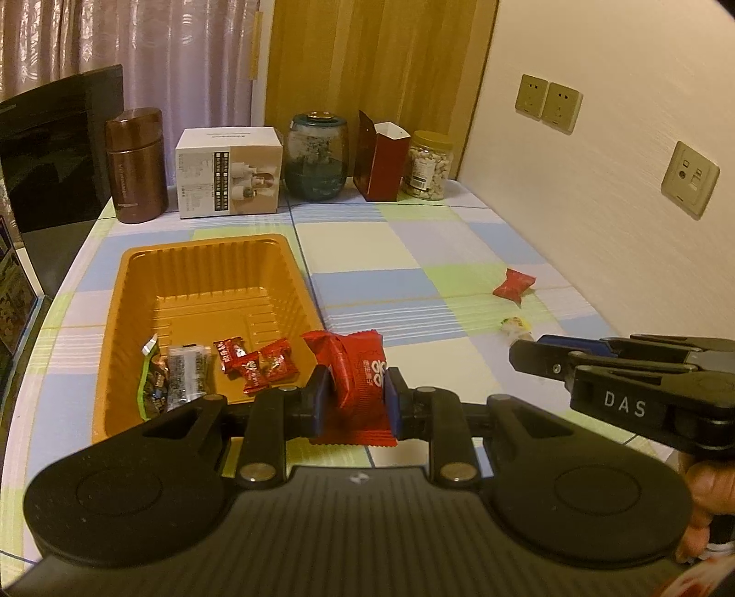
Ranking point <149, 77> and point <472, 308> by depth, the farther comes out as point <149, 77>.
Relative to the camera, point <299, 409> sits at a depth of 101 mm.
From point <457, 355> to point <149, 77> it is 1546 mm.
